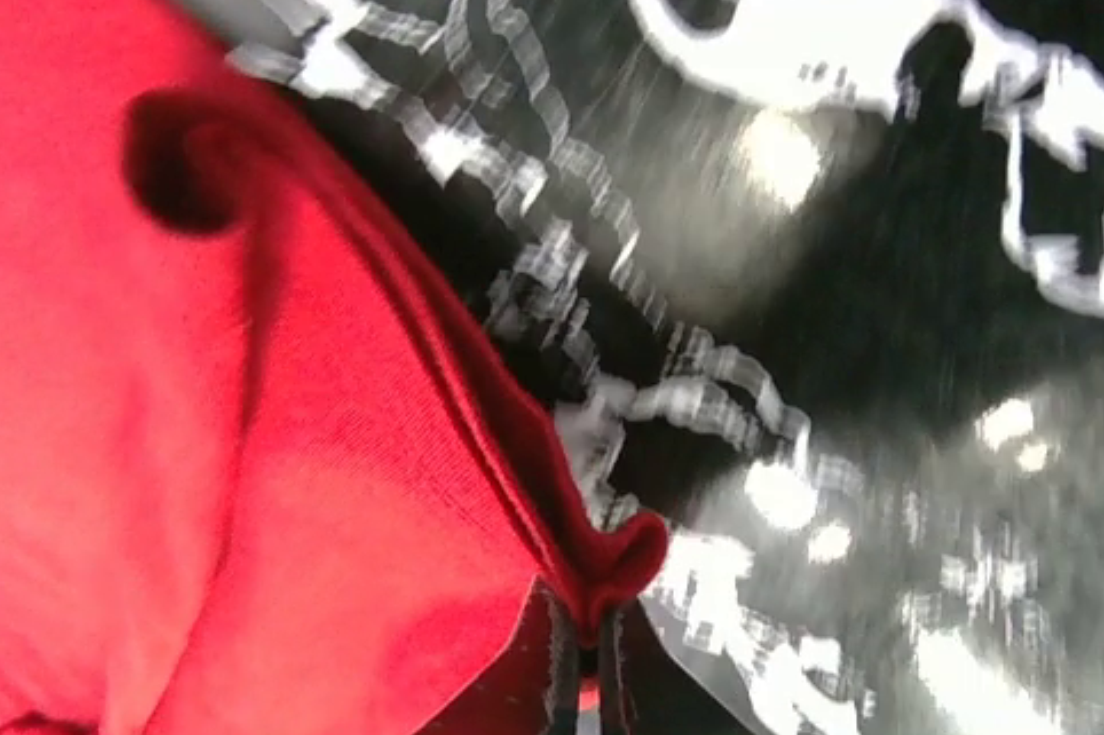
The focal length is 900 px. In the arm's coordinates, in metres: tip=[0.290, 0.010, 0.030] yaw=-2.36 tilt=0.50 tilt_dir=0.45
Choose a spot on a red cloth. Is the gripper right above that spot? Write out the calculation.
Red cloth: at (211, 488)
Where the gripper would land: (639, 525)
Offset right in the picture ≈ -0.104 m
Offset up in the picture ≈ -0.025 m (measured parallel to the ground, though from here the point appears above the landing spot)
Picture right, in the arm's axes = (cos(yaw), sin(yaw)) = (cos(-2.36), sin(-2.36)) = (-0.710, -0.704)
Picture up, in the arm's axes = (-sin(yaw), cos(yaw)) = (0.704, -0.710)
Move = offset right * picture right + offset up * picture up = -0.104 * (-0.710, -0.704) + (-0.025) * (0.704, -0.710) = (0.056, 0.091) m
New position = tip + move = (0.290, 0.010) + (0.056, 0.091) = (0.346, 0.101) m
Distance to move = sqrt(0.056^2 + 0.091^2) = 0.107 m
Lined up (within 0.02 m)? 0.107 >= 0.02, so no
